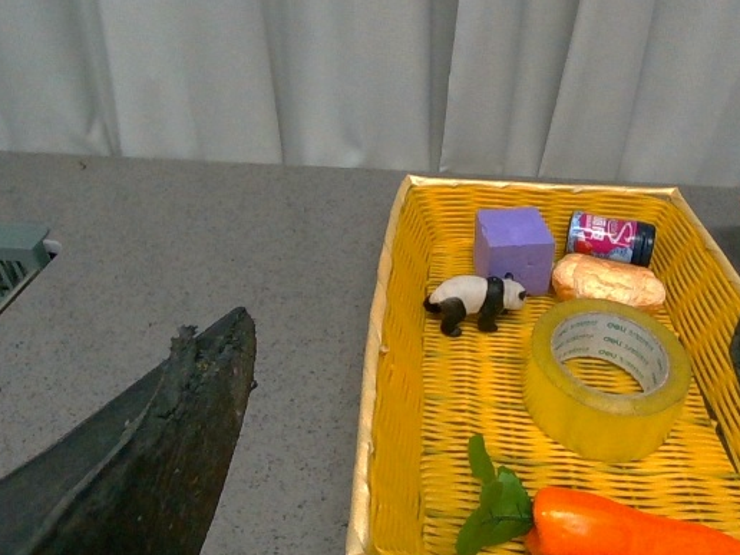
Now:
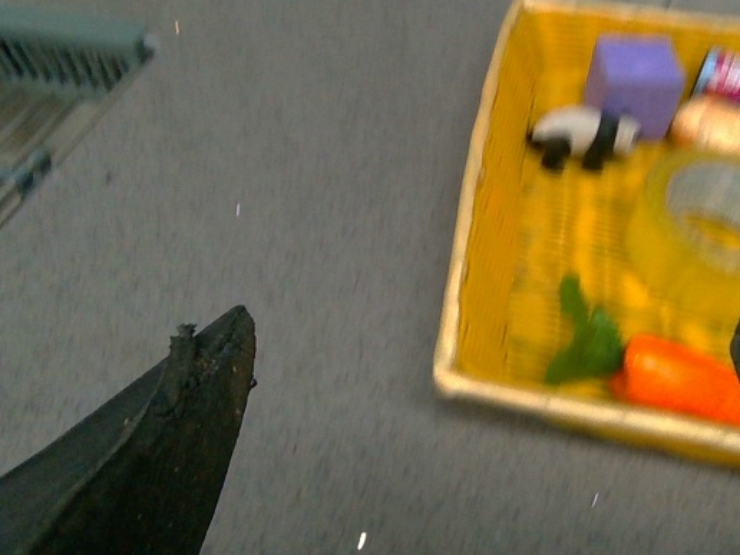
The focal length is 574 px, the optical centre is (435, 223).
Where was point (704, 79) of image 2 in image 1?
[573, 239]
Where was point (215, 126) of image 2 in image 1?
[119, 324]
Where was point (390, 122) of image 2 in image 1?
[296, 303]
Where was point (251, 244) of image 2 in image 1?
hidden
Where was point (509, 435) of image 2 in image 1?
out of view
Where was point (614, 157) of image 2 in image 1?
[504, 316]
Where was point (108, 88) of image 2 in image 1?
[2, 294]
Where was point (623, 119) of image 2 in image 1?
[507, 281]
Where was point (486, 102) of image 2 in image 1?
[382, 280]
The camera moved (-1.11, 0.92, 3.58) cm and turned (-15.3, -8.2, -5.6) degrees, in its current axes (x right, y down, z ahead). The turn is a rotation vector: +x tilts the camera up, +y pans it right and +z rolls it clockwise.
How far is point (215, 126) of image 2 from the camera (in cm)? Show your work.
Match in image 1: (119, 324)
Lens distortion: small
Corrected for the turn = (119, 324) rotated by (15.3, 8.2, 5.6) degrees = (220, 143)
Shift in y = 143 - 126 = 17 px
Pixels from centre = 143 - 223 = -80 px
Depth = (focal length * move down - pixels from centre * move ahead) / shift = (574 * 0.92 - (-80) * 3.58) / 17 = (528.08 - (-286.4)) / 17 = 814.48 / 17 = 47.9 cm
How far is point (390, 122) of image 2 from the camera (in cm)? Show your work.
Match in image 1: (296, 303)
Lens distortion: small
Corrected for the turn = (296, 303) rotated by (15.3, 8.2, 5.6) degrees = (381, 139)
Shift in y = 139 - 122 = 17 px
Pixels from centre = 139 - 223 = -84 px
Depth = (focal length * move down - pixels from centre * move ahead) / shift = (574 * 0.92 - (-84) * 3.58) / 17 = (528.08 - (-300.72)) / 17 = 828.8 / 17 = 48.8 cm
